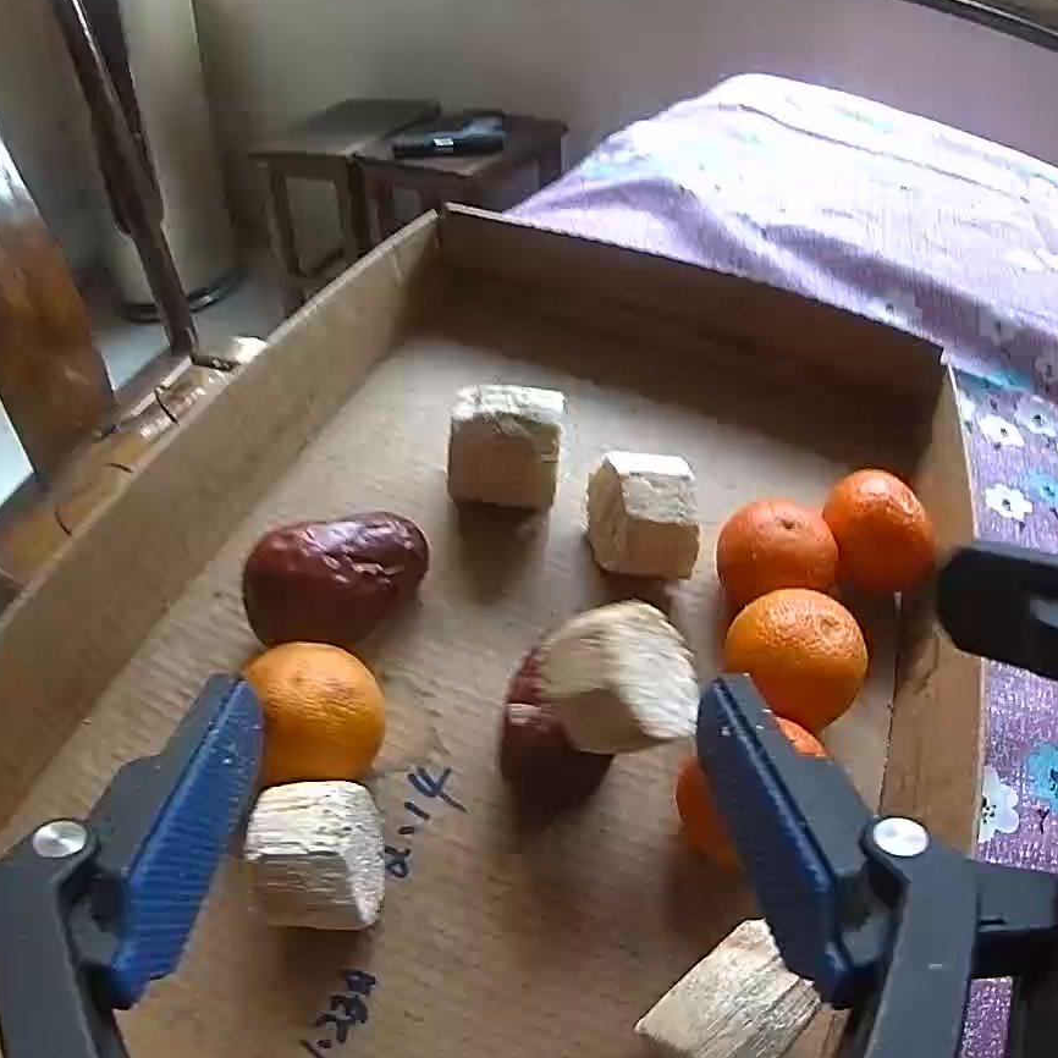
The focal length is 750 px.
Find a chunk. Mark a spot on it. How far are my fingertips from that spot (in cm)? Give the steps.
Where the fingertips would meet: pixel (479, 681), depth: about 13.1 cm
Chunk: pixel (506, 430), depth: about 19.5 cm
Ahead = object depth - fingertip depth = 19.5 - 13.1 = 6.4 cm
Right of the fingertips: about 0.7 cm
Down from the fingertips: about -4.9 cm
Straight-line distance = sqrt(ahead^2 + right^2 + down^2) = sqrt(6.4^2 + 0.7^2 + (-4.9)^2) = 8.1 cm
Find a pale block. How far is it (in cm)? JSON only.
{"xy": [723, 1026], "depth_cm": 9.9}
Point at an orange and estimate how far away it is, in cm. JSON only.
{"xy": [880, 524], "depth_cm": 18.4}
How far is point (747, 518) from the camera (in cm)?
18.9
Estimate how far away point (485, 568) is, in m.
0.204
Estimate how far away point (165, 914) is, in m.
0.071
